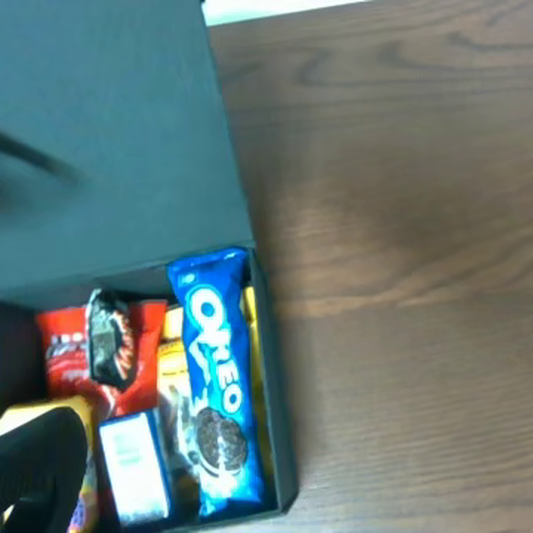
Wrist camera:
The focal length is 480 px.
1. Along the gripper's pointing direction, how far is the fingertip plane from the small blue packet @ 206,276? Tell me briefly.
Estimated 0.237 metres.
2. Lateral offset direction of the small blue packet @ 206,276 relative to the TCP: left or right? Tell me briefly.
Left, as far as I can tell.
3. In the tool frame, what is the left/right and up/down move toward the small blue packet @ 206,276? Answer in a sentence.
Move 0.077 metres to the left and 0.079 metres down.
